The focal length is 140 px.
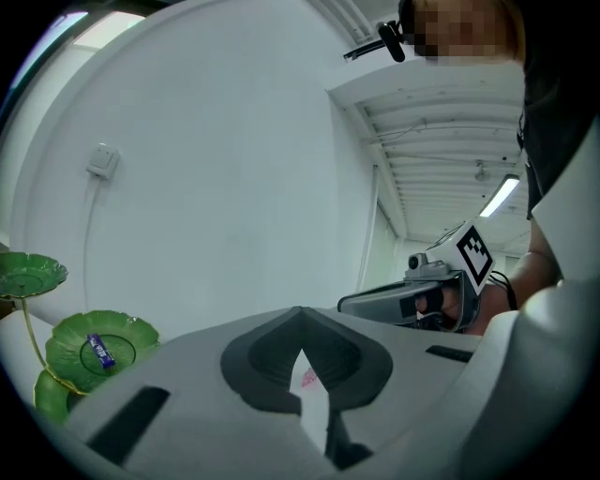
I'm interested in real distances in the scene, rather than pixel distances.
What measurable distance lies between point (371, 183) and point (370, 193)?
14.9 centimetres

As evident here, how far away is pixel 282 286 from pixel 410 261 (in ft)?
2.084

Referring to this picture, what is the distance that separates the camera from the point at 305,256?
817mm

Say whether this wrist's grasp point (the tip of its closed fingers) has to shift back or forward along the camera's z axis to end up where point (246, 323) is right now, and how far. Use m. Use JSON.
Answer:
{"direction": "back", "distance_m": 0.038}

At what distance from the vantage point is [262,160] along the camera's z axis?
56.5 cm

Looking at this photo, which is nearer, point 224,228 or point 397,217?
point 224,228

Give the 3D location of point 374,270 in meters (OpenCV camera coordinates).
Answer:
(1.422, 0.622, 2.471)

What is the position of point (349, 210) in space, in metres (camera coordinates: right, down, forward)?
(0.426, -0.235, 1.167)

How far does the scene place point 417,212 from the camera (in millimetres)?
2760

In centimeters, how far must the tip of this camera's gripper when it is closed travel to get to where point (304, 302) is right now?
82.5

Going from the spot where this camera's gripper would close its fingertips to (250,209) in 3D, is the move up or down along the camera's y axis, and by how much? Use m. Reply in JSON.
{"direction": "up", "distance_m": 0.169}

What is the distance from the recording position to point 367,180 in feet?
4.775

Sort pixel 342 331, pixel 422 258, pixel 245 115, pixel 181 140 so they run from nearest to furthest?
pixel 342 331 < pixel 422 258 < pixel 181 140 < pixel 245 115

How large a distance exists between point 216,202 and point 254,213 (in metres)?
0.159

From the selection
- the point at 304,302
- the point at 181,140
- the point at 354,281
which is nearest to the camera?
the point at 181,140

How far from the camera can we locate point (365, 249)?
152.1 cm

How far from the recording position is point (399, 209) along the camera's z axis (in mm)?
2666

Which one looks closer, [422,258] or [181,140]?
[422,258]

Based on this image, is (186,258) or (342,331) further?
(186,258)

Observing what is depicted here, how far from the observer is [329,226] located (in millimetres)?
970

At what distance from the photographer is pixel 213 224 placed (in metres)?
0.458

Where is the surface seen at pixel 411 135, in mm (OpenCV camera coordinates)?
(1282, -1180, 1162)

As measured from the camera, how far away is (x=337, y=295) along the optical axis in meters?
1.179

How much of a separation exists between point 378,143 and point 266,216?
4.874 feet

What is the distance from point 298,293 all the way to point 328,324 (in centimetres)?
78.6

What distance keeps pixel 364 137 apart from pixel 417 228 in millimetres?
3786

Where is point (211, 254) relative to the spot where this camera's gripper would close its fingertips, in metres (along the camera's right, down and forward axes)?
(-0.326, 0.007, 0.352)
